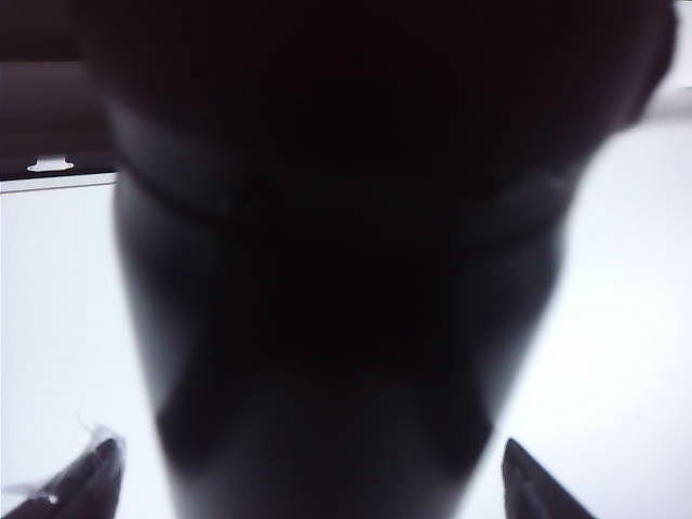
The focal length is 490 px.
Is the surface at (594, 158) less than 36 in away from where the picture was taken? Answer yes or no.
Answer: Yes
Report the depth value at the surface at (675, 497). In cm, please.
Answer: Approximately 22.0 cm
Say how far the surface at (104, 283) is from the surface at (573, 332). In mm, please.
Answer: Approximately 282 mm
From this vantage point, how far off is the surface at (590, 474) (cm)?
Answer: Approximately 22.5 cm
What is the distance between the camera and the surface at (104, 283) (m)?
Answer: Approximately 0.288 m
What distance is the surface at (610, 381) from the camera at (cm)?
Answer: Approximately 27.3 cm
